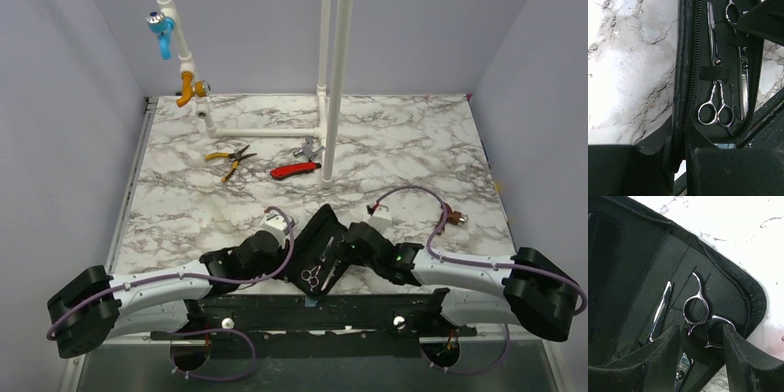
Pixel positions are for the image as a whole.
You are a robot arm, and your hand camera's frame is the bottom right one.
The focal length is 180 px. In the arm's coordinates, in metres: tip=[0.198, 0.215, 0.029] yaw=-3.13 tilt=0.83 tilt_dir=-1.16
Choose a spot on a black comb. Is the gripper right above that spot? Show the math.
Black comb: at (594, 273)
Spot straight below the gripper: (705, 326)
Offset right in the picture ≈ -0.082 m
Offset up in the picture ≈ 0.047 m
Picture right, in the arm's axes = (cos(yaw), sin(yaw)) = (cos(-3.13), sin(-3.13)) = (-1.000, -0.012)
Picture up, in the arm's axes = (-sin(yaw), cos(yaw)) = (0.012, -1.000)
Move = offset right * picture right + offset up * picture up = -0.082 * (-1.000, -0.012) + 0.047 * (0.012, -1.000) = (0.083, -0.046) m
Target = tip + move = (0.198, 0.215) + (0.083, -0.046) = (0.281, 0.169) m
Distance to move = sqrt(0.083^2 + (-0.046)^2) = 0.095 m
Lined up (within 0.02 m)? 0.095 >= 0.02, so no
